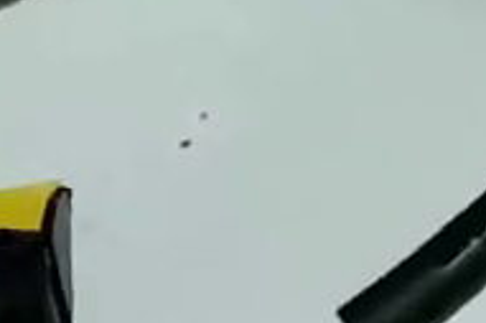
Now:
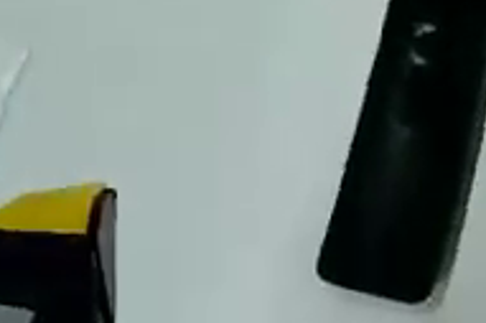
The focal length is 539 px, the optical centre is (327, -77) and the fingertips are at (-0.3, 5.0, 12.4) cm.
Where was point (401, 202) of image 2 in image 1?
[413, 305]
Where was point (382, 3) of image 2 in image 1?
[465, 203]
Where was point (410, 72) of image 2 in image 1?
[462, 245]
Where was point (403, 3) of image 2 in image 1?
[483, 208]
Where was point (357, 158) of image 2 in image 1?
[398, 272]
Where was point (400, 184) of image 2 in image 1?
[413, 296]
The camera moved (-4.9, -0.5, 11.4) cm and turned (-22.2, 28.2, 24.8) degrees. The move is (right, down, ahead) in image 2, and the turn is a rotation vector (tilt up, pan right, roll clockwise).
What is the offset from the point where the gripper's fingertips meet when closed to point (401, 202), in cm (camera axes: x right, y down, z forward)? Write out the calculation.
In image 1: (413, 305)
Lens distortion: too large to triangulate
Estimated depth ≈ 15.2 cm
Right of the camera ≈ 2.3 cm
Down from the camera ≈ 8.7 cm
Offset = (right, down, depth) - fingertips = (2.3, 8.7, 15.2) - (-0.3, 5.0, 12.4) = (2.6, 3.7, 2.8) cm
Would the fingertips close on that exact spot? no
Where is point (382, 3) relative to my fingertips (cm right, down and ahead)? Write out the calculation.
In image 1: (465, 203)
Lens distortion: too large to triangulate
Estimated depth ≈ 20.6 cm
Right of the camera = (x - centre x) × depth / focal length = (382 - 327) × 20.6 / 539 = 2.1 cm
Down from the camera = (y - centre y) × depth / focal length = (3 - (-77)) × 20.6 / 539 = 3.1 cm
Offset = (right, down, depth) - fingertips = (2.1, 3.1, 20.6) - (-0.3, 5.0, 12.4) = (2.4, -1.9, 8.2) cm
Would the fingertips close on that exact spot? no
